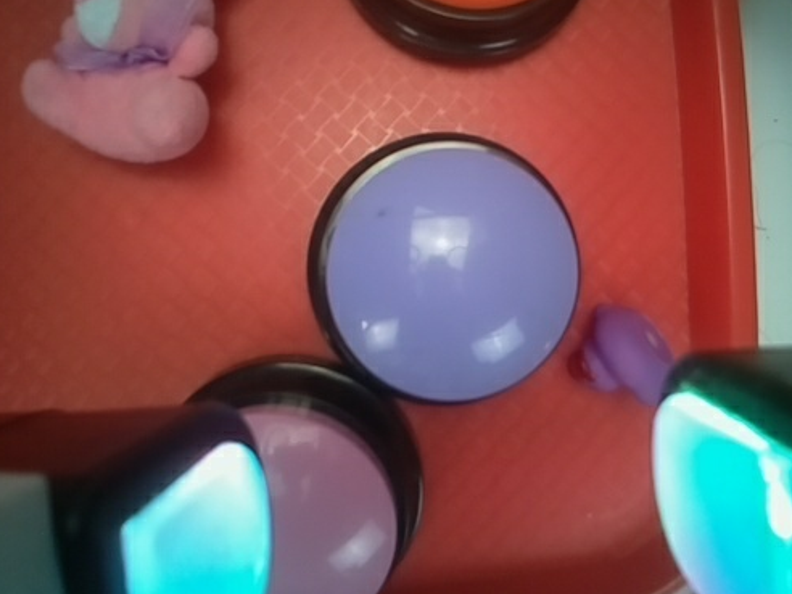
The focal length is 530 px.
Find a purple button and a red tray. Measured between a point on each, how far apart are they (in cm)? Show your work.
Purple button: pixel (446, 261), depth ≈ 14.6 cm
Red tray: pixel (131, 279), depth ≈ 16.9 cm
Offset in the image plane ≈ 10.5 cm
Depth offset = 16.9 − 14.6 = 2.3 cm
Distance = √(offset in the image plane² + depth offset²) = √(10.5² + 2.3²) = 10.7 cm
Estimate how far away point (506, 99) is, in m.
0.185
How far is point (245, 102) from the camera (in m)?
0.174
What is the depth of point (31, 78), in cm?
13.6
